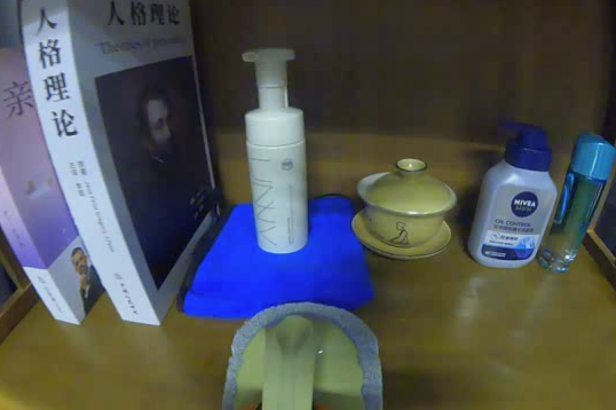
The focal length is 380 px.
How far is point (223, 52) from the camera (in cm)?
28.4
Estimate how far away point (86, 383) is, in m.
0.21
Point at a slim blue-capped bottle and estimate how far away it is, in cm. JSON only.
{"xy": [593, 151], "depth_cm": 20.3}
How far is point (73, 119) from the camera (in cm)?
15.8
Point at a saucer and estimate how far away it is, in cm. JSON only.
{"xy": [426, 249], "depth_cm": 29.4}
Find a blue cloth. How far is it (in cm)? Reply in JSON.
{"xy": [247, 281], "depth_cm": 26.0}
